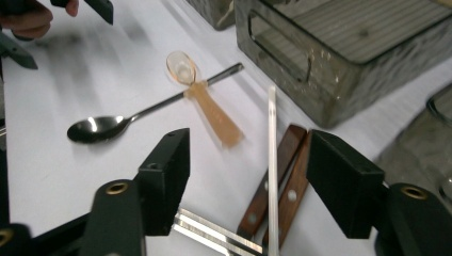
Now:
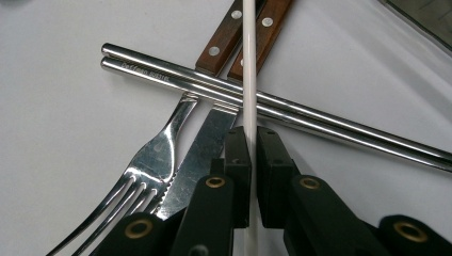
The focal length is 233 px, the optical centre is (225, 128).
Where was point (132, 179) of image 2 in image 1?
out of view
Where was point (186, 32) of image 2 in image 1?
[228, 190]
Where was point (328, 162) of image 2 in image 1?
out of view
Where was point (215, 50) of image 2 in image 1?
[253, 216]
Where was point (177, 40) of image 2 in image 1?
[222, 196]
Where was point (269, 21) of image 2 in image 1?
[293, 195]
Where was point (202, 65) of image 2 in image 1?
[243, 229]
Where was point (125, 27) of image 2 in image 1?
hidden
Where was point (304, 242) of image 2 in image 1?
on the gripper
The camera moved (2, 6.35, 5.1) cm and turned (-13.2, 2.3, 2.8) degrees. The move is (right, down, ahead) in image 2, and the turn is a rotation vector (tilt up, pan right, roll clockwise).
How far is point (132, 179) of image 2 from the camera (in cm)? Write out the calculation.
Same point in image 1: out of view, so can't triangulate
Estimated depth ≈ 11.0 cm
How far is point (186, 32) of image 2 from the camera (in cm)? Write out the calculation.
Same point in image 1: (228, 190)
Lens distortion: small
Without the rotation = (228, 190) rotated by (13.2, -2.3, -2.8) degrees = (220, 135)
Disparity in y = 135 - 32 = 103 px
Pixels from centre = 135 - 128 = 7 px
Depth = (focal length × move down - pixels from centre × move ahead) / disparity = (233 × 6.35 - 7 × 5.1) / 103 = (1479.55 - 35.7) / 103 = 1443.85 / 103 = 14.0 cm
